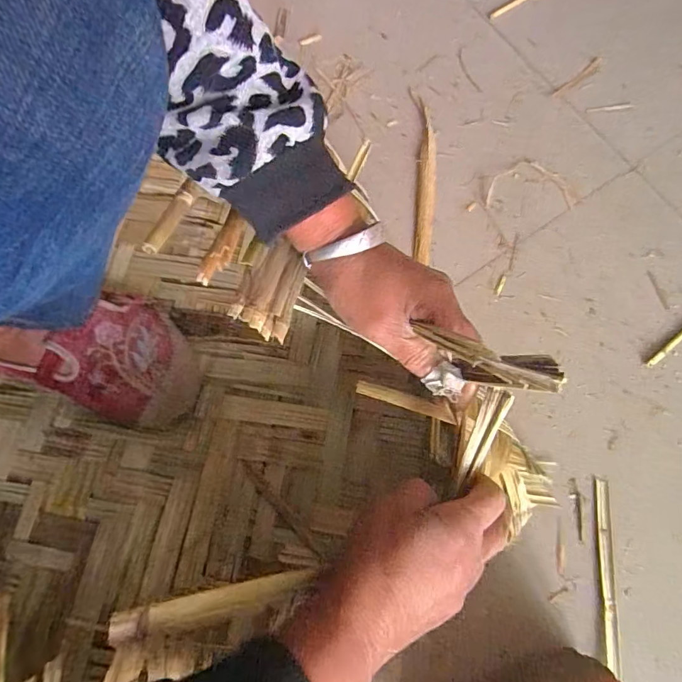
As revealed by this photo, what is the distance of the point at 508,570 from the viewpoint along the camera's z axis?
37.6cm

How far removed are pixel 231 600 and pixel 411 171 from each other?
0.410 m

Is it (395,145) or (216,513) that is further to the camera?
(395,145)

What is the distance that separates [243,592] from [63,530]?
0.245 m

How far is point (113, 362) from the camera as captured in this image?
1.330 ft

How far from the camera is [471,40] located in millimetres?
525

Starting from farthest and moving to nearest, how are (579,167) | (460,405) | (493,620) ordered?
(579,167) > (493,620) > (460,405)

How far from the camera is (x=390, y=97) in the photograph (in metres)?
0.508

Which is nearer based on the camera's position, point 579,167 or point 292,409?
point 292,409

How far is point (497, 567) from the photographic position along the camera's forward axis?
0.378 m

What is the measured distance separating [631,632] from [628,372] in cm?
21.3

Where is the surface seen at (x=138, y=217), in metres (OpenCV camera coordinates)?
(-0.203, -0.126, 0.493)

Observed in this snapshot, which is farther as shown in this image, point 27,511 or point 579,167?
point 579,167

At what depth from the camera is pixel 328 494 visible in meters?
0.401

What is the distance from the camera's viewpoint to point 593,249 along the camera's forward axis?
1.465 ft

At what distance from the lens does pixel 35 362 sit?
39.9 centimetres

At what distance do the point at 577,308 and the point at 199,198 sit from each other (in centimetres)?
39.0

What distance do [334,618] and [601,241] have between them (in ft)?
1.370

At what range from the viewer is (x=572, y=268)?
0.441m

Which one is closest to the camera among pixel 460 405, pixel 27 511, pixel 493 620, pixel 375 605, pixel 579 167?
pixel 375 605

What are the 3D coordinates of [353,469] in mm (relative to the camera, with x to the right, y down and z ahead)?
(12, 109, 403)

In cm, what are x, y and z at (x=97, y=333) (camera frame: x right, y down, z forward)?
(-20.0, -0.7, 41.0)

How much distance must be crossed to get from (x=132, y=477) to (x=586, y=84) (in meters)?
0.624
